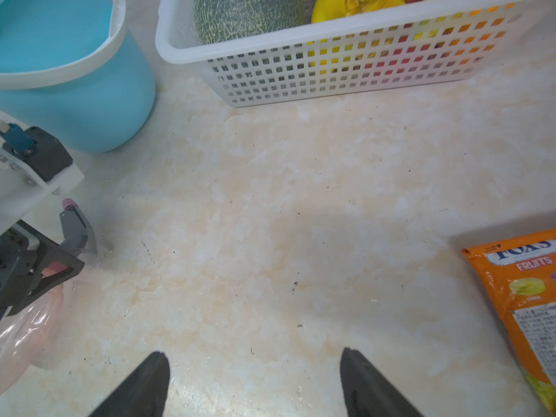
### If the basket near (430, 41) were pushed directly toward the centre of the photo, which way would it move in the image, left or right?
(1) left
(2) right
1

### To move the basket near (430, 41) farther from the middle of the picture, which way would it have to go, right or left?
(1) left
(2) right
2

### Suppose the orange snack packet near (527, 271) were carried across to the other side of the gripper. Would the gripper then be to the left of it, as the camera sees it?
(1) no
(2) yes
1

